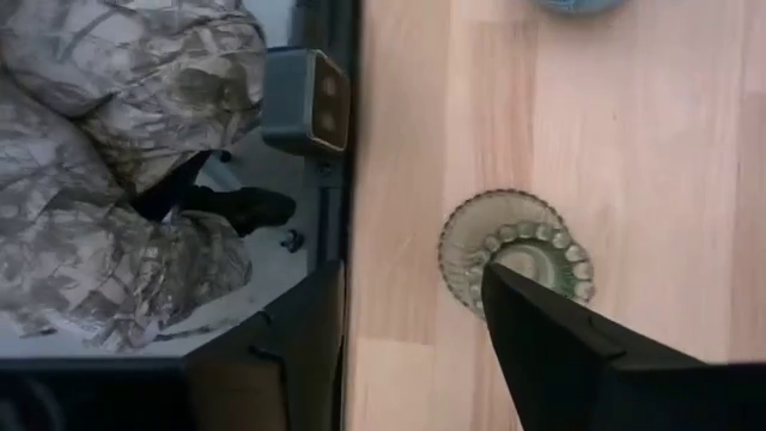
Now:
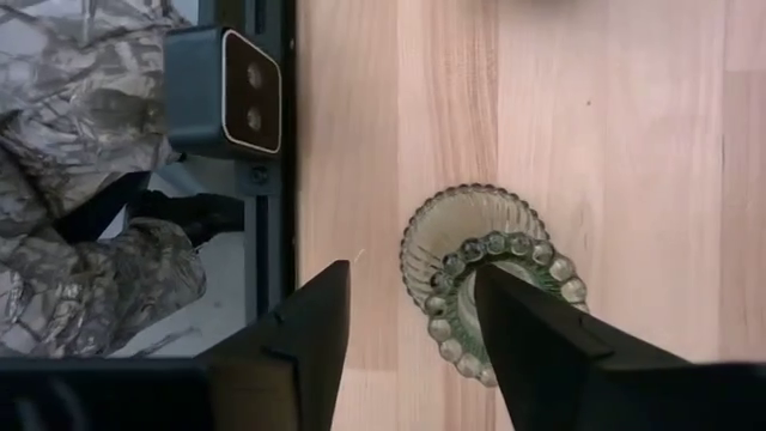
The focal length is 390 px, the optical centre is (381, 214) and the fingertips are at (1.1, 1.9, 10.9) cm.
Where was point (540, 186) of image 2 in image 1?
[568, 193]
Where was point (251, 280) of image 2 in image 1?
[311, 260]
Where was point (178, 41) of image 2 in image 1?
[277, 57]
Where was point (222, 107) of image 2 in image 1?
[304, 110]
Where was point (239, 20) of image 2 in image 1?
[317, 35]
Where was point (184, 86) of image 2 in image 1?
[279, 93]
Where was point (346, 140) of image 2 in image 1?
[399, 143]
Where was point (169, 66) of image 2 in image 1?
[268, 75]
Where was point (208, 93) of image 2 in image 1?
[297, 100]
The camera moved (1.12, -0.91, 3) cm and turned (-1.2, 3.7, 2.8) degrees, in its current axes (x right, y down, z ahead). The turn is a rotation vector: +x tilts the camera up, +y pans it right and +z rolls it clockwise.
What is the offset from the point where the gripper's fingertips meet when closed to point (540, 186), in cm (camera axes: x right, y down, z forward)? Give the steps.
Match in image 1: (568, 193)
Lens distortion: small
Corrected for the turn = (568, 193) rotated by (1.2, -3.7, -2.8) degrees = (537, 177)
Disparity in y = 177 − 186 = -9 px, too small to triangulate
Estimated depth ≈ 17.7 cm
Right of the camera = (x − centre x) × depth ÷ focal length = (540 − 381) × 17.7 ÷ 390 = 7.2 cm
Down from the camera = (y − centre y) × depth ÷ focal length = (186 − 214) × 17.7 ÷ 390 = -1.3 cm
From the fingertips = (right, down, depth) − fingertips = (7.2, -1.3, 17.7) − (1.1, 1.9, 10.9) = (6.1, -3.2, 6.8) cm
Between the fingers? no
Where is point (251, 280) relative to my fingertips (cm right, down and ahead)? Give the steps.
Match in image 1: (311, 260)
Lens distortion: small
Corrected for the turn = (311, 260) rotated by (1.2, -3.7, -2.8) degrees = (287, 256)
Disparity in x = 287 − 251 = 36 px
Pixels from centre = 287 − 381 = -94 px
Depth = (focal length × move right − pixels from centre × move ahead) ÷ disparity = (390 × 1.12 − (-94) × 3) ÷ 36 = (436.8 − (-282)) ÷ 36 = 718.8 ÷ 36 = 20.0 cm
Right of the camera = (x − centre x) × depth ÷ focal length = (251 − 381) × 20.0 ÷ 390 = -6.7 cm
Down from the camera = (y − centre y) × depth ÷ focal length = (280 − 214) × 20.0 ÷ 390 = 3.4 cm
From the fingertips = (right, down, depth) − fingertips = (-6.7, 3.4, 20.0) − (1.1, 1.9, 10.9) = (-7.8, 1.5, 9.1) cm
Between the fingers? no
